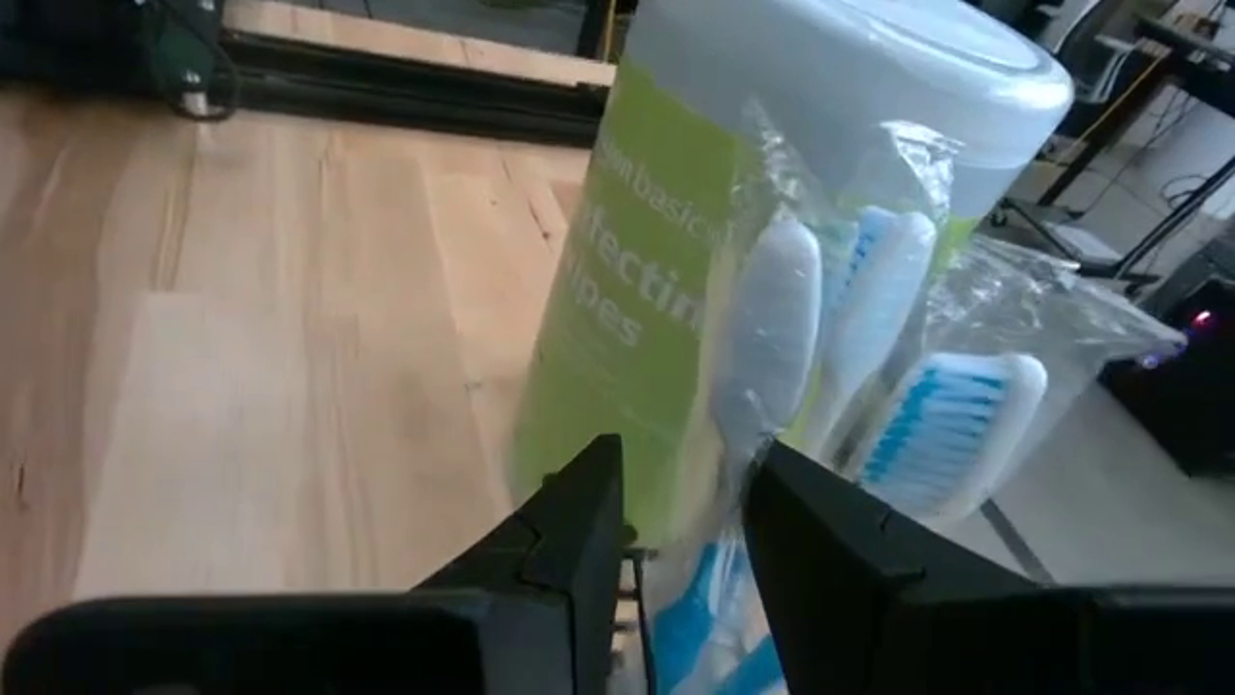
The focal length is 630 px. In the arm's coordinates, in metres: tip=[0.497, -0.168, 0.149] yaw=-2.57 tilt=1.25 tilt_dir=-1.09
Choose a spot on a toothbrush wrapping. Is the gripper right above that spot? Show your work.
Toothbrush wrapping: at (722, 518)
Going straight down, the gripper lands at: (691, 455)
Offset right in the picture ≈ 0.006 m
Offset up in the picture ≈ -0.010 m
Picture right, in the arm's axes = (cos(yaw), sin(yaw)) = (cos(-2.57), sin(-2.57)) = (-0.841, -0.541)
Picture up, in the arm's axes = (-sin(yaw), cos(yaw)) = (0.541, -0.841)
Move = offset right * picture right + offset up * picture up = 0.006 * (-0.841, -0.541) + (-0.010) * (0.541, -0.841) = (-0.010, 0.005) m
Goal = tip + move = (0.497, -0.168) + (-0.010, 0.005) = (0.487, -0.163) m
Distance to move = sqrt((-0.010)^2 + 0.005^2) = 0.011 m
Lined up (within 0.02 m)? 0.011 < 0.02, so yes
